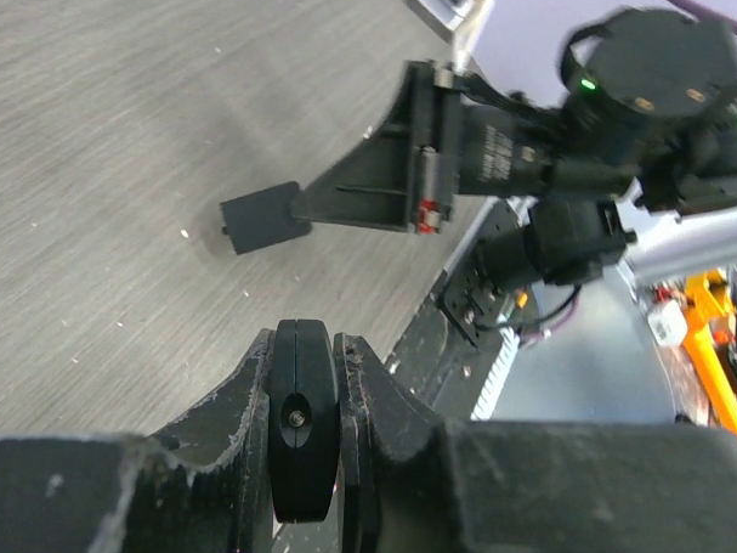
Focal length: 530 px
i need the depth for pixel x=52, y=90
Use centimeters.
32.8 centimeters.
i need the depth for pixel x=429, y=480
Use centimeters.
4.0 centimeters.
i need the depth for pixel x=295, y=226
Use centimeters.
35.6 centimeters.
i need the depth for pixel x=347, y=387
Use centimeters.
9.9 centimeters.
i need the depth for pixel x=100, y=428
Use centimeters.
29.4 centimeters.
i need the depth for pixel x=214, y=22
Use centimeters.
43.7 centimeters.
